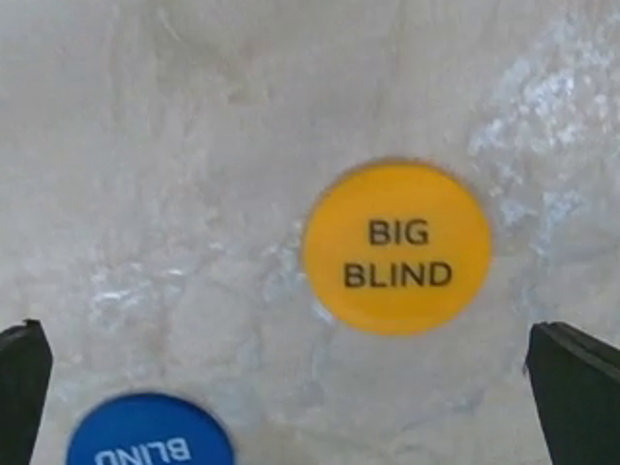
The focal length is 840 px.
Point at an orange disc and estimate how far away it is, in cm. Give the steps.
Pixel: (398, 248)
Edges: (301, 247), (491, 247)
Apparent size = 491 − 301 = 190 px
True size ≈ 4.9 cm
Depth = focal length × true size ÷ apparent size = 840 × 4.9 ÷ 190 = 21.7 cm
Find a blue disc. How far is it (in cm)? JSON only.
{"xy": [150, 464], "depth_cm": 24.1}
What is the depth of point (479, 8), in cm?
20.4
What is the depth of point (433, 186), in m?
0.215
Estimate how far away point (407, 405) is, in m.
0.239
